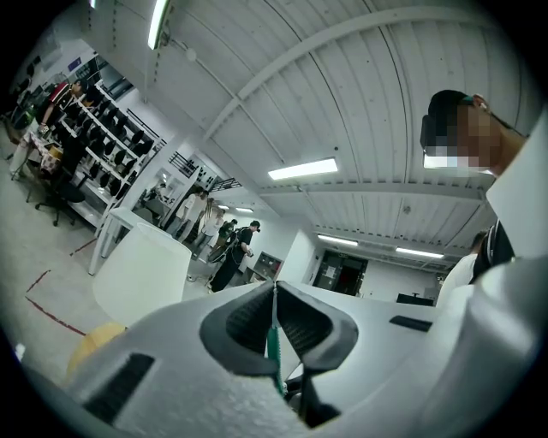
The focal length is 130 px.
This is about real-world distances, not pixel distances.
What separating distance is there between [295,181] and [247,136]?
1.416 m

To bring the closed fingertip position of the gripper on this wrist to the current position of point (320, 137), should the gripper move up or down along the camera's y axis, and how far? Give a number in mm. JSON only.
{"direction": "up", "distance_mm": 1244}

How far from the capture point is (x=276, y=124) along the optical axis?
5.856 ft

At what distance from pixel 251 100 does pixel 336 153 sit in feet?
5.011

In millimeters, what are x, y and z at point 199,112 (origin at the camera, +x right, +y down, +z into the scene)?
(-1562, -2212, 2025)

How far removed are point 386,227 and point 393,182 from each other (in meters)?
1.576

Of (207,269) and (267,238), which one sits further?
(267,238)

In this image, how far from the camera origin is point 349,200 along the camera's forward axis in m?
2.553

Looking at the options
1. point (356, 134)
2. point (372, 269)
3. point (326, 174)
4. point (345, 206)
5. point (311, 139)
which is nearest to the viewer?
point (356, 134)

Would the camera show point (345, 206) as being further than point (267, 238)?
No

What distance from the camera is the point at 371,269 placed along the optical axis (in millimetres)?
4112

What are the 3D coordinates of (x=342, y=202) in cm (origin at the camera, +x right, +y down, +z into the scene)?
(155.0, -36.2, 271.2)

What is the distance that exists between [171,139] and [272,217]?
3843 millimetres

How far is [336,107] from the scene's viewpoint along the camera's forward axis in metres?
1.184

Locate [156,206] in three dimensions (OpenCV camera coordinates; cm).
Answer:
(-254.5, -25.5, 222.8)

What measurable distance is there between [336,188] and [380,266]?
4099 mm

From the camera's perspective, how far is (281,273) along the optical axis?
3543 mm

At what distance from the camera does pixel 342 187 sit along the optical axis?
219.3 centimetres

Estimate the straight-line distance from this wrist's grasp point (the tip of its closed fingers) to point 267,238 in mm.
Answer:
4365

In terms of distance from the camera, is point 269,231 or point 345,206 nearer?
point 345,206

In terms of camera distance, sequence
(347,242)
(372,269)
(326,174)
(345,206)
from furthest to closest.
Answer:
(372,269) → (347,242) → (345,206) → (326,174)

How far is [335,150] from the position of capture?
5.701 ft

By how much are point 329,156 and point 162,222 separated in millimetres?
5045

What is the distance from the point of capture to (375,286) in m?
3.730

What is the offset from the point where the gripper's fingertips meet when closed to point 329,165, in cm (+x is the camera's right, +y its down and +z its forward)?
(70.9, -74.3, 143.6)

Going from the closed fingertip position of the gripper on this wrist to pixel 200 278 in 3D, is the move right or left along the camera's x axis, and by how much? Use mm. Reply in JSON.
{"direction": "left", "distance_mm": 1723}

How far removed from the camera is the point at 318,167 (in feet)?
5.427
